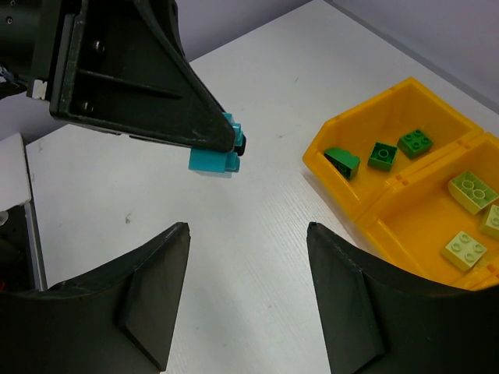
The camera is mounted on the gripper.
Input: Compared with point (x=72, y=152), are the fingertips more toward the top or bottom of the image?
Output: Bottom.
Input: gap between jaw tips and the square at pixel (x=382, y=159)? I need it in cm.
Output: 33.5 cm.
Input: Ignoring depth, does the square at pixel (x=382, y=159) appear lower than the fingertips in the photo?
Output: No.
